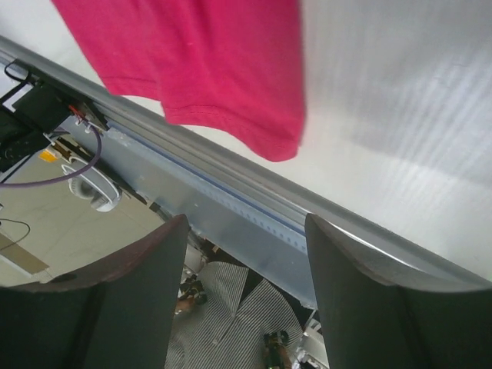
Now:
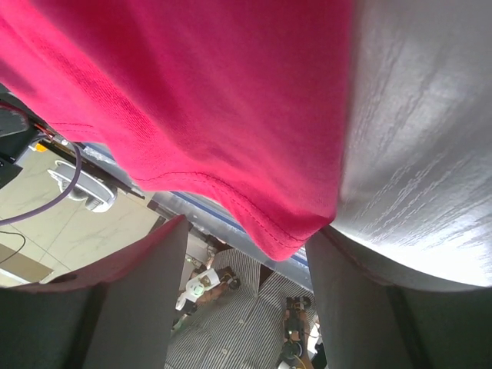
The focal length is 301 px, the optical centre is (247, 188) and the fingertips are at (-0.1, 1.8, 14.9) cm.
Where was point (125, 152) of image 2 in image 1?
[168, 79]
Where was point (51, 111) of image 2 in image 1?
[107, 66]
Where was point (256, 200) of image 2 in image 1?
[255, 118]
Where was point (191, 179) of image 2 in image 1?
[207, 112]
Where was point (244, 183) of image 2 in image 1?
[246, 107]
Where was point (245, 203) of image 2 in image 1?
[246, 123]
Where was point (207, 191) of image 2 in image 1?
[217, 123]
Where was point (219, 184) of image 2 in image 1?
[227, 113]
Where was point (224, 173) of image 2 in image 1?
[232, 102]
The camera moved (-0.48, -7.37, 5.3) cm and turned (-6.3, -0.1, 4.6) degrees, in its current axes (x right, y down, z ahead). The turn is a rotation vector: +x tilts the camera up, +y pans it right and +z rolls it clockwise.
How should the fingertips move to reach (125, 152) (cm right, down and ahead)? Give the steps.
Same point in image 1: (168, 79)
Lens distortion: small
With the camera's turn undone = (168, 79) rotated by (6.3, 0.1, -4.6) degrees = (155, 47)
Disparity in y = 47 - 152 = -105 px
Pixels from centre = 47 - 188 = -141 px
Depth = (focal length * move down - pixels from centre * move ahead) / disparity = (301 * (-7.37) - (-141) * 5.3) / (-105) = (-2218.37 - (-747.3)) / (-105) = -1471.07 / (-105) = 14.0 cm
Right of the camera = (x - centre x) * depth / focal length = (125 - 247) * 14.0 / 301 = -5.7 cm
Down from the camera = (y - centre y) * depth / focal length = (152 - 188) * 14.0 / 301 = -1.7 cm
From the fingertips = (right, down, depth) - fingertips = (-5.7, -1.7, 14.0) - (-0.1, 1.8, 14.9) = (-5.6, -3.5, -0.9) cm
If I closed now, would that point be between the fingertips? no
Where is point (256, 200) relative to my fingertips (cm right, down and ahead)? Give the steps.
Same point in image 1: (255, 118)
Lens distortion: small
With the camera's turn undone = (255, 118) rotated by (6.3, 0.1, -4.6) degrees = (249, 82)
Disparity in y = 82 - 200 = -118 px
Pixels from centre = 82 - 188 = -106 px
Depth = (focal length * move down - pixels from centre * move ahead) / disparity = (301 * (-7.37) - (-106) * 5.3) / (-118) = (-2218.37 - (-561.8)) / (-118) = -1656.57 / (-118) = 14.0 cm
Right of the camera = (x - centre x) * depth / focal length = (256 - 247) * 14.0 / 301 = 0.4 cm
Down from the camera = (y - centre y) * depth / focal length = (200 - 188) * 14.0 / 301 = 0.6 cm
From the fingertips = (right, down, depth) - fingertips = (0.4, 0.6, 14.0) - (-0.1, 1.8, 14.9) = (0.5, -1.2, -0.9) cm
If I closed now, would that point be between the fingertips? maybe
